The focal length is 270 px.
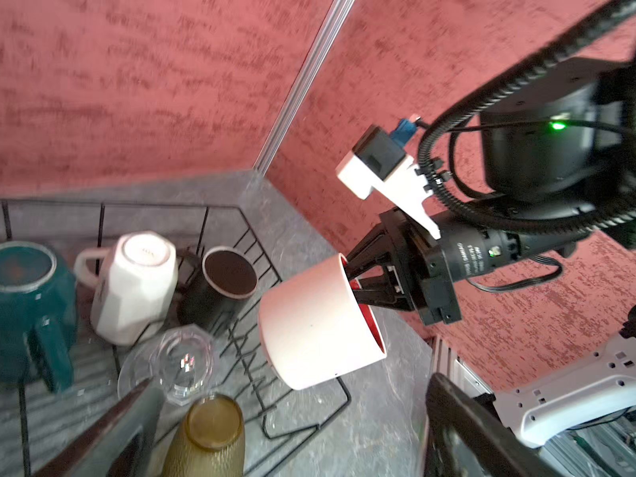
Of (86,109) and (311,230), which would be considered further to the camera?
(311,230)

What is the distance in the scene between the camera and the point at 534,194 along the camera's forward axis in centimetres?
19.5

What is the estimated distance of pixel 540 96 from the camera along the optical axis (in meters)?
0.173

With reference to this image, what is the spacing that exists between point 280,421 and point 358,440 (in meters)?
0.143

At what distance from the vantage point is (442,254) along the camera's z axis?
19.5 centimetres

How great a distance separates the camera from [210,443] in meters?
0.205

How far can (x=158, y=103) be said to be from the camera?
0.466 metres

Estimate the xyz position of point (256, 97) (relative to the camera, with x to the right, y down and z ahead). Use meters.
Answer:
(-0.161, -0.337, 0.672)

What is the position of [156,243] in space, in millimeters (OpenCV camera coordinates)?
(-183, 5, 287)

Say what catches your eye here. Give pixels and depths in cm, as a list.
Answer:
- red-lined mug (311, 326): 19.1 cm

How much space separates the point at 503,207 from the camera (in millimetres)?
216

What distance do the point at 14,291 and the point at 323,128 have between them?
0.735 metres

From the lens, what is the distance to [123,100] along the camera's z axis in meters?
0.414

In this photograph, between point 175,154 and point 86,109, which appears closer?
point 86,109

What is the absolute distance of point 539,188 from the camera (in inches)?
7.55

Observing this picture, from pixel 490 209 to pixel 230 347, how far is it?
0.376 metres

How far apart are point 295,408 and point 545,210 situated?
15.18 inches

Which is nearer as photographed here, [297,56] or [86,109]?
[86,109]
